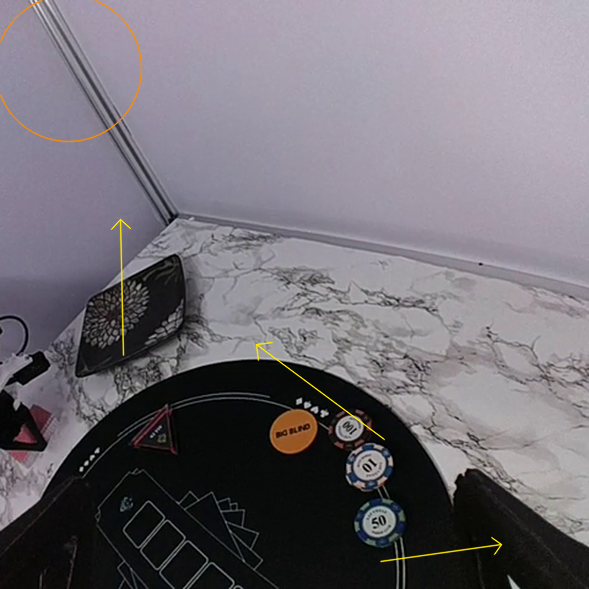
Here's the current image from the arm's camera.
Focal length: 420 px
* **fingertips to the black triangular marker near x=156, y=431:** 15.9 in.
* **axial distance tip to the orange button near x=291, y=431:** 9.4 in.
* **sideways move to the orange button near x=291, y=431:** 0.8 in right.
